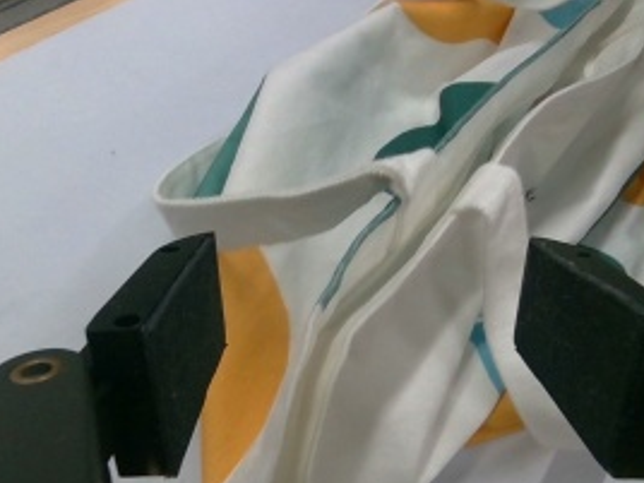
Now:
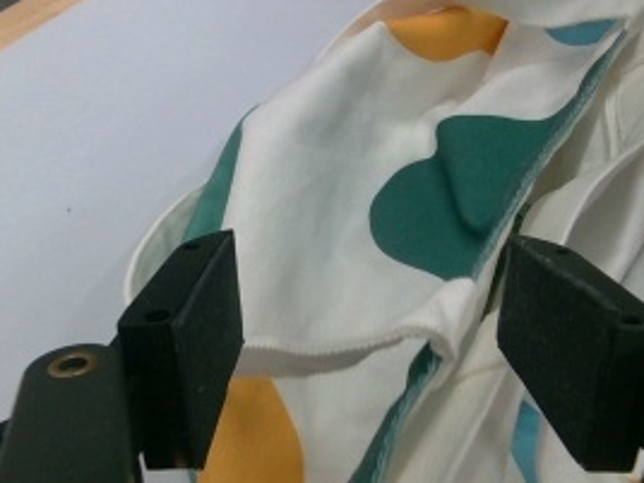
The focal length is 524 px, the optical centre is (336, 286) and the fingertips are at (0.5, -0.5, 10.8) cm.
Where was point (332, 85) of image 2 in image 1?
[347, 47]
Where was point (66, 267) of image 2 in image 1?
[105, 197]
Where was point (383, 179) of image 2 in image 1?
[388, 137]
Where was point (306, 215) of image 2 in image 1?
[314, 152]
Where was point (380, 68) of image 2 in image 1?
[393, 43]
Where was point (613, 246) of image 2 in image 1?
[587, 192]
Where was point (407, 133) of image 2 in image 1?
[416, 105]
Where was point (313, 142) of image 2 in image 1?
[326, 91]
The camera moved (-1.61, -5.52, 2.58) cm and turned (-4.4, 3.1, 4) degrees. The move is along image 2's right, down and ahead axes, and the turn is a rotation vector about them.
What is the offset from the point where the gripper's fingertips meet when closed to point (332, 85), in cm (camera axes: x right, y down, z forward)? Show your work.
In image 1: (347, 47)
Lens distortion: small
With the camera's turn undone = (347, 47) rotated by (4.4, -3.1, -4) degrees = (300, -3)
Shift in y = -3 - 85 = -88 px
Pixels from centre = -3 - 286 = -289 px
Depth = (focal length · move down - pixels from centre · move ahead) / shift = (524 · (-5.52) - (-289) · 2.58) / (-88) = (-2892.48 - (-745.62)) / (-88) = -2146.86 / (-88) = 24.4 cm
Right of the camera = (x - centre x) · depth / focal length = (332 - 336) · 24.4 / 524 = -0.2 cm
Down from the camera = (y - centre y) · depth / focal length = (85 - 286) · 24.4 / 524 = -9.4 cm
From the fingertips = (right, down, depth) - fingertips = (-0.2, -9.4, 24.4) - (0.5, -0.5, 10.8) = (-0.7, -8.9, 13.6) cm
Between the fingers? no
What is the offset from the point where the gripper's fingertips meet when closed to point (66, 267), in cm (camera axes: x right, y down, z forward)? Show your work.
In image 1: (105, 197)
Lens distortion: small
With the camera's turn undone = (105, 197) rotated by (4.4, -3.1, -4) degrees = (59, 170)
Shift in y = 170 - 267 = -97 px
Pixels from centre = 170 - 286 = -116 px
Depth = (focal length · move down - pixels from centre · move ahead) / shift = (524 · (-5.52) - (-116) · 2.58) / (-97) = (-2892.48 - (-299.28)) / (-97) = -2593.2 / (-97) = 26.7 cm
Right of the camera ≈ -13.9 cm
Down from the camera ≈ -0.9 cm
From the fingertips = (right, down, depth) - fingertips = (-13.9, -0.9, 26.7) - (0.5, -0.5, 10.8) = (-14.4, -0.4, 15.9) cm
Between the fingers? no
